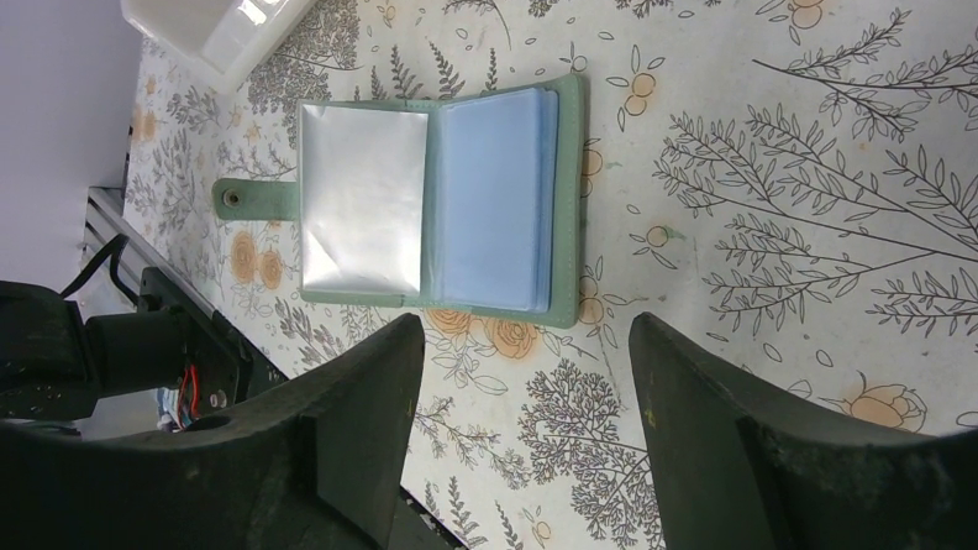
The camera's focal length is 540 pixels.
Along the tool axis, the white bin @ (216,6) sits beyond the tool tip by twenty-six centimetres.
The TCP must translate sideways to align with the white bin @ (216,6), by twenty centimetres to the left.
